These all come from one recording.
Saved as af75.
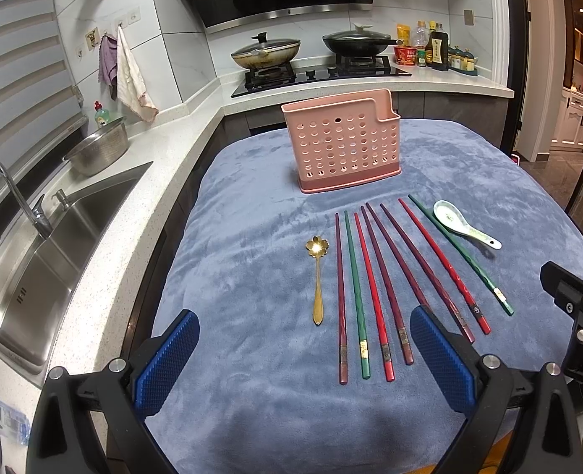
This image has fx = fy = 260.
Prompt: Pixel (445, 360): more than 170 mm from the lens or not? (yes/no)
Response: no

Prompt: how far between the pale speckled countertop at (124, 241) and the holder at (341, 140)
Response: 387 mm

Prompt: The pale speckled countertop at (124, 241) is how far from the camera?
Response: 362 mm

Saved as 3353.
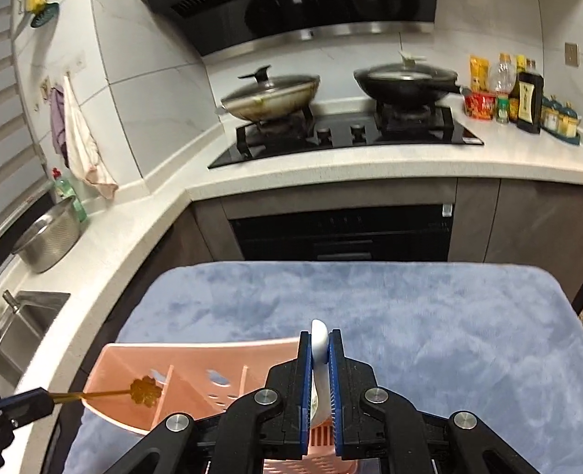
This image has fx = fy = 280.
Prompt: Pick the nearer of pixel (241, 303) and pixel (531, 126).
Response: pixel (241, 303)

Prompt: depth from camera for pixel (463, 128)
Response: 705 mm

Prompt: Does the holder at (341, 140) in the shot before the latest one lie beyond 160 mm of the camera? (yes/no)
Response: yes

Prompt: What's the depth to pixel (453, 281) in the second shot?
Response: 342 mm

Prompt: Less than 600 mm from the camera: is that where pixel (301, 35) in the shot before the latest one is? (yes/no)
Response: no

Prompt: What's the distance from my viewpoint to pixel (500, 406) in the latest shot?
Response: 183 mm

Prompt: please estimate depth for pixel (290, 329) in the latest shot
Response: 348 mm

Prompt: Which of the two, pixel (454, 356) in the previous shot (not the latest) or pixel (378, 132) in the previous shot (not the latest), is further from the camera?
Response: pixel (378, 132) in the previous shot (not the latest)

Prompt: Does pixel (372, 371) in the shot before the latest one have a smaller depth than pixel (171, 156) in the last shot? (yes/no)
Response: yes

